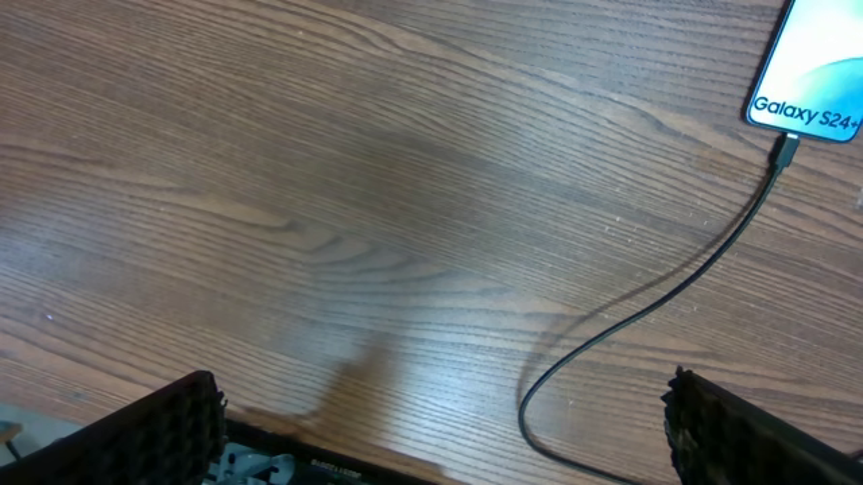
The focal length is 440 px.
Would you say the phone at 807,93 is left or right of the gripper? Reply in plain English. Relative to the gripper, the phone at 807,93 is on the right.
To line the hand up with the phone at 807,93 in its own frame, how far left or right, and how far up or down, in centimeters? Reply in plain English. The alignment correction needed for the phone at 807,93 in gripper coordinates is 25.5 centimeters right and 3.4 centimeters up.
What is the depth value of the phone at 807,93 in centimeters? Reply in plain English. The camera is separated from the phone at 807,93 by 29.5 centimeters.
